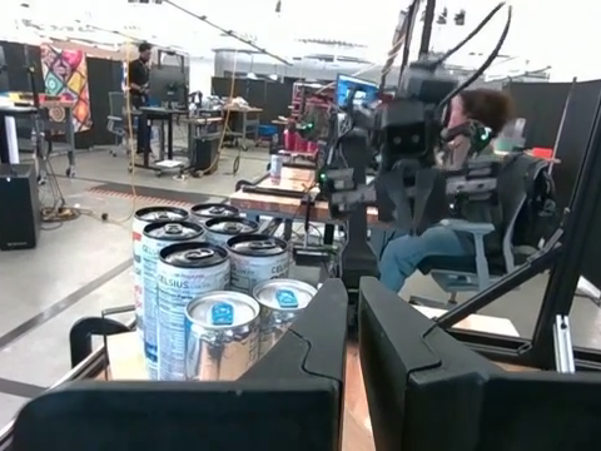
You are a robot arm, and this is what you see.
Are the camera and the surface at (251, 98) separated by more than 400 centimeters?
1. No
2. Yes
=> 2
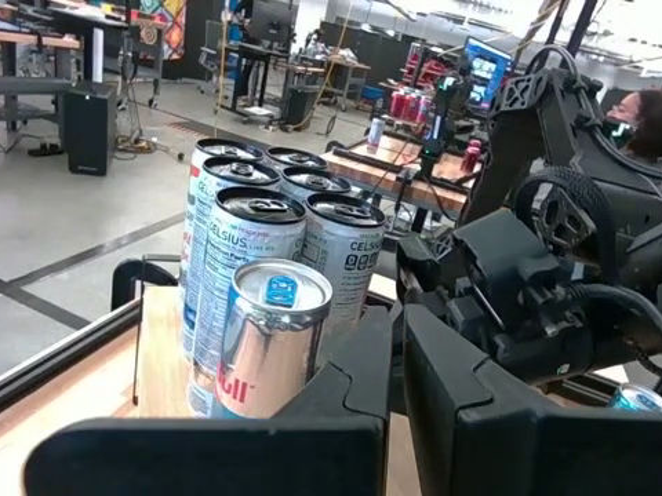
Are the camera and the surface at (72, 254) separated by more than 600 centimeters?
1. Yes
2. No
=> 2
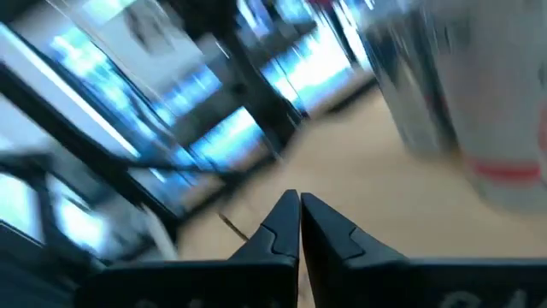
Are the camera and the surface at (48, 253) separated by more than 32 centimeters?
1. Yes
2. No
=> 1
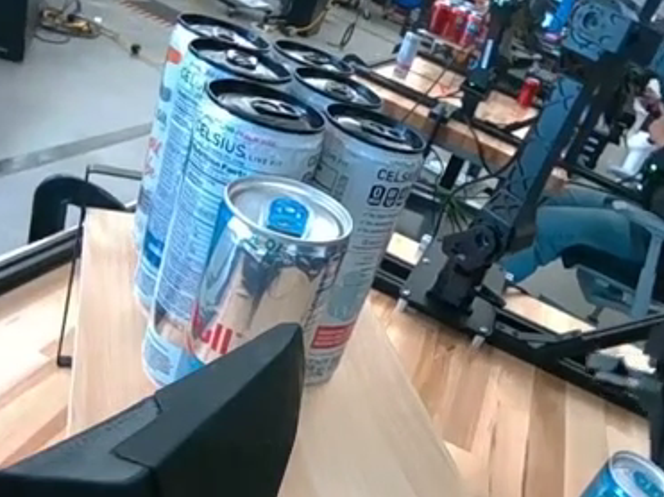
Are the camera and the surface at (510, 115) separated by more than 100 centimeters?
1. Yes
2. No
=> 1
